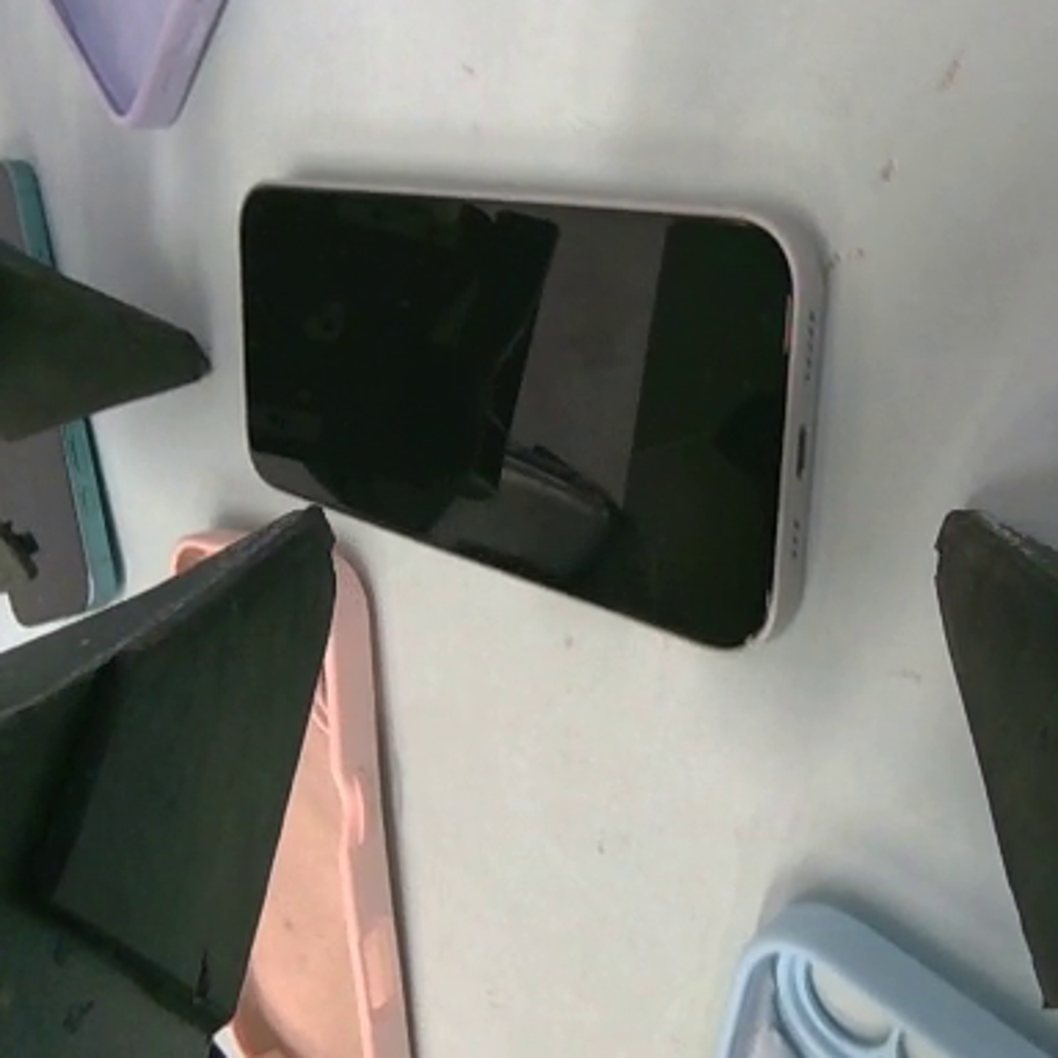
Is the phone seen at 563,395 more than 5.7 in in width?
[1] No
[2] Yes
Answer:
1
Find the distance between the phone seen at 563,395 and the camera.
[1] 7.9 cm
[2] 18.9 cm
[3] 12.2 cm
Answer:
2
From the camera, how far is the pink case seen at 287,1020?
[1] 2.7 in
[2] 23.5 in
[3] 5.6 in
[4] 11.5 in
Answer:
4
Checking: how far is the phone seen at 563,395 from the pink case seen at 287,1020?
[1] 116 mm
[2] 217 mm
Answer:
2
